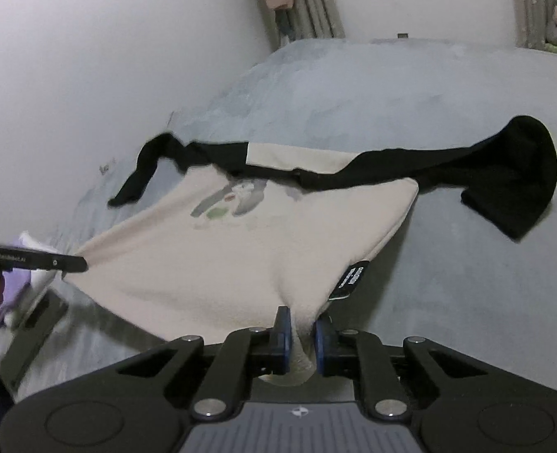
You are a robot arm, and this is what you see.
**Does the spot at pixel x=118, y=168 lie farther from the camera than the spot at pixel x=187, y=187? Return JSON.**
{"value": true}

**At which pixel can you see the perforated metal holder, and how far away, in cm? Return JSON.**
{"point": null, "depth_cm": null}

**Which object has the greater depth, the spot at pixel x=479, y=237 or the white wall near x=91, y=81? Return JSON.**
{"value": "white wall near x=91, y=81"}

